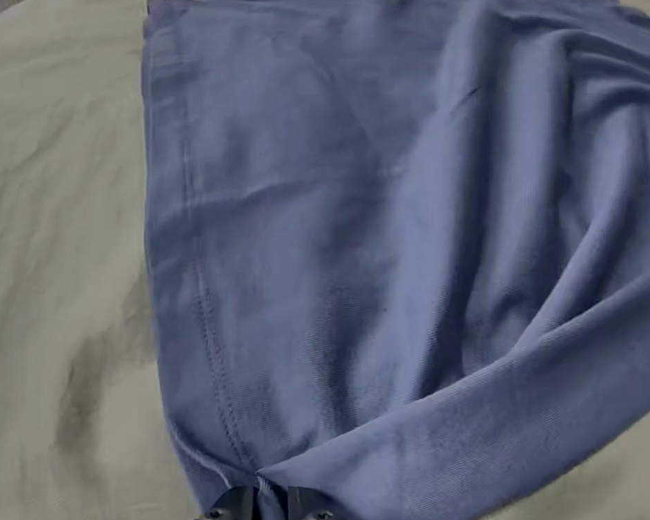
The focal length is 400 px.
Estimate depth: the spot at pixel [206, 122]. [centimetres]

I'd estimate 17.8 cm.

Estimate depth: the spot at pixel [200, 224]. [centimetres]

I'd estimate 14.7 cm.

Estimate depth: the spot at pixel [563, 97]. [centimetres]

I'd estimate 18.9 cm.

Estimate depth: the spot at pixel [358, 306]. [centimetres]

I'd estimate 13.2 cm.

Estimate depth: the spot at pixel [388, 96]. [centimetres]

I'd estimate 18.9 cm.

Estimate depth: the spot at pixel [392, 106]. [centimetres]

I'd estimate 18.5 cm.

